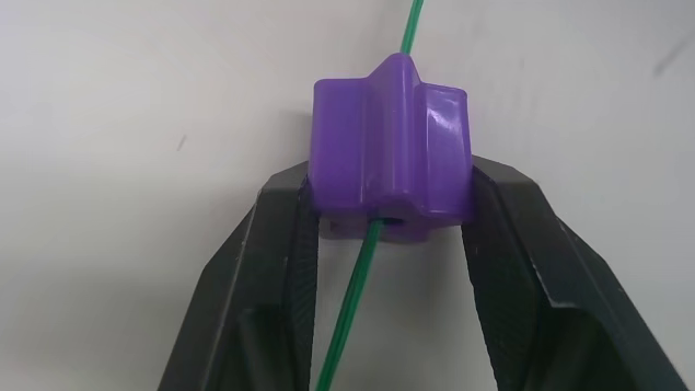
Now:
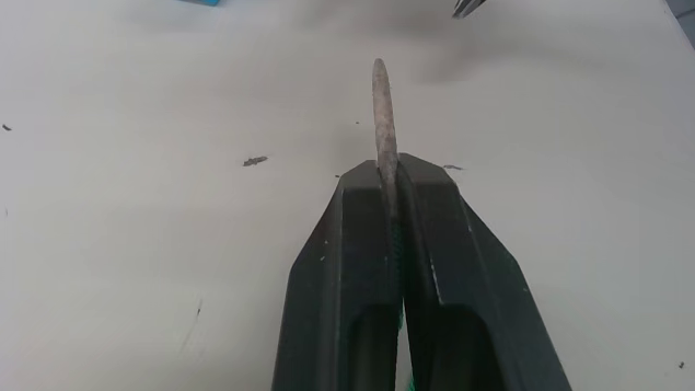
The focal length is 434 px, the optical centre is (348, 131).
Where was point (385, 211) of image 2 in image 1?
on the gripper
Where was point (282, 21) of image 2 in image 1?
out of view
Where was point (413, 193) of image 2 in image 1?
on the gripper
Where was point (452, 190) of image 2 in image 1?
on the gripper
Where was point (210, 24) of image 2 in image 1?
out of view
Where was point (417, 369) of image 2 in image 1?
on the gripper
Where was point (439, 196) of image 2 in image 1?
on the gripper
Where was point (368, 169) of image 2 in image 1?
on the gripper
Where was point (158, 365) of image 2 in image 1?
out of view
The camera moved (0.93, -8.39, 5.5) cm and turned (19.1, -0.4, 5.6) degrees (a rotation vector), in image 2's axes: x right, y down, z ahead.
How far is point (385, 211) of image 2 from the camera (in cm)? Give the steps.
Match in image 1: it moves with the camera, so can't triangulate
Depth by eye ≈ 7.1 cm
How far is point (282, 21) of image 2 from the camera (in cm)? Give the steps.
Match in image 1: out of view, so can't triangulate
Depth by eye ≈ 17.8 cm
